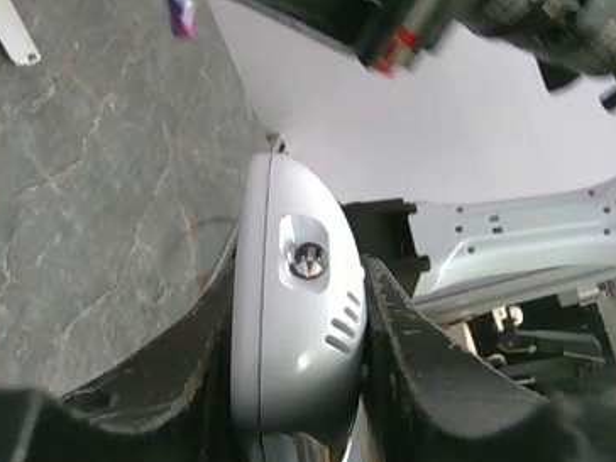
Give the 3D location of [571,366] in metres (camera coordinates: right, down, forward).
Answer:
(0.569, 0.292, 1.442)

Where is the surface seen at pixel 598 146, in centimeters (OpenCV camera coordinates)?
(35.2, -10.3, 79.3)

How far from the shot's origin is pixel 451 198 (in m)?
0.852

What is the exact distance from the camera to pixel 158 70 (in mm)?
536

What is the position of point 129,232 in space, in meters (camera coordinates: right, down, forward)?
(-0.114, 0.001, 0.425)

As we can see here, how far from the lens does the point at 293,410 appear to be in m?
0.091

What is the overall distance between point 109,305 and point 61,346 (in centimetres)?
5.1

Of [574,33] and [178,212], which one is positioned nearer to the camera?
[574,33]

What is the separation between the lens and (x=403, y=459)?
73 millimetres

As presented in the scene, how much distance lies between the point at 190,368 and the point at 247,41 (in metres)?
0.702

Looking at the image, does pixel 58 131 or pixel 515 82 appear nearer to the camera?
pixel 58 131

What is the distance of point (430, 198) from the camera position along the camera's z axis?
0.854 m

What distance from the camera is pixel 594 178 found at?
81.8cm

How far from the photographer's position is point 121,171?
1.429 ft

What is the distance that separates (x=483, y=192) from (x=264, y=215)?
781 mm

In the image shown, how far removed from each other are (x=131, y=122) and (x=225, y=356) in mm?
396

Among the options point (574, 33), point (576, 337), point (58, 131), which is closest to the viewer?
point (574, 33)

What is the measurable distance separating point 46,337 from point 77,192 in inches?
3.68

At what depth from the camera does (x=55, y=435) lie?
0.042 m

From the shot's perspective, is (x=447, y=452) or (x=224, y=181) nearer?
(x=447, y=452)

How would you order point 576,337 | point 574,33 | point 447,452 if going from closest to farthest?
point 447,452 → point 574,33 → point 576,337

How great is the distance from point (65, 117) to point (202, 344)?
1.088ft

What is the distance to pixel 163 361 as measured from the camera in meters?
0.091
